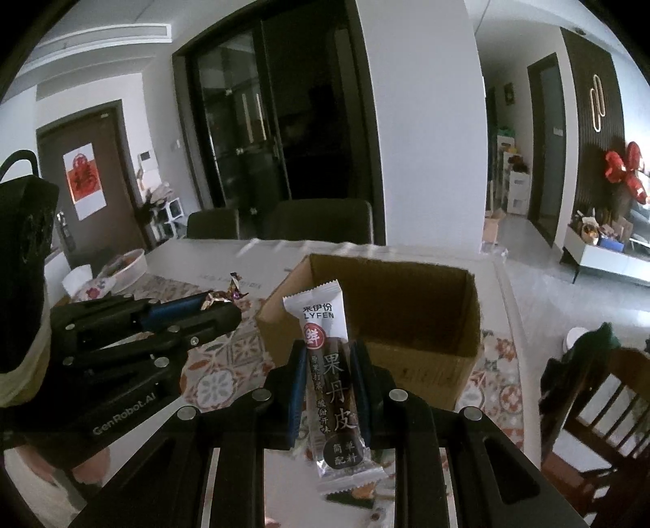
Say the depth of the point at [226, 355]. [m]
I'd estimate 0.422 m.

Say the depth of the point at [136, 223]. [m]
I'd estimate 1.916 m.

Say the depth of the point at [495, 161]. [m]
I'd estimate 2.826 m.

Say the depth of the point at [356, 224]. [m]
I'd estimate 0.754 m.

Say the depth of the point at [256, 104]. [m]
I'd estimate 1.378 m.

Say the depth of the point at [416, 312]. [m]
I'd estimate 0.342 m.

